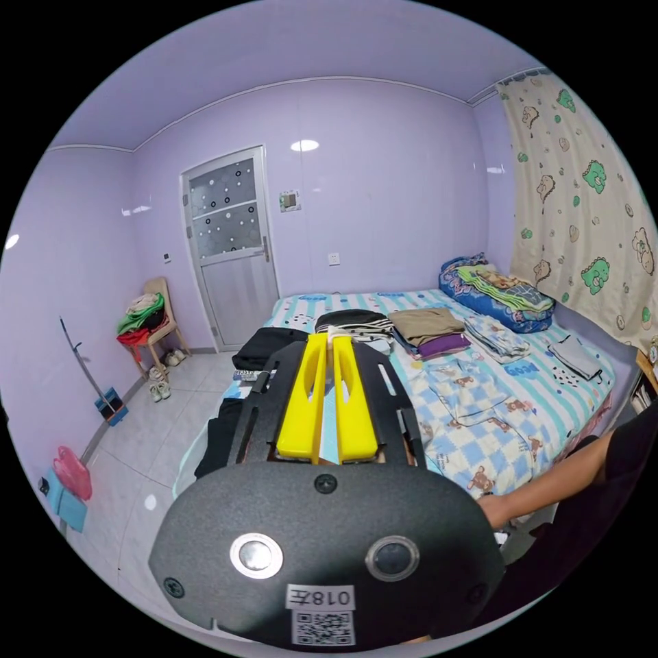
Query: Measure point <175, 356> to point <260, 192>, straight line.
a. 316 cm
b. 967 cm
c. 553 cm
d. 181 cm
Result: d.
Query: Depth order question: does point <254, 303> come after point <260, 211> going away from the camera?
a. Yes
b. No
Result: a.
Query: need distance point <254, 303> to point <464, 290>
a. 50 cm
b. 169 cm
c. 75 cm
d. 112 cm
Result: b.
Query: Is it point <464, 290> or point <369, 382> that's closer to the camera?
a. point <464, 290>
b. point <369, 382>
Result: b.
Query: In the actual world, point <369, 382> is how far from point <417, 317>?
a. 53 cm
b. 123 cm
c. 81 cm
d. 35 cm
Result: c.
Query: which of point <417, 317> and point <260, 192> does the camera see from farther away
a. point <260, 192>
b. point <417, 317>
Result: a.
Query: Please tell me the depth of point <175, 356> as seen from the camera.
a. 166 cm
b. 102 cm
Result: a.
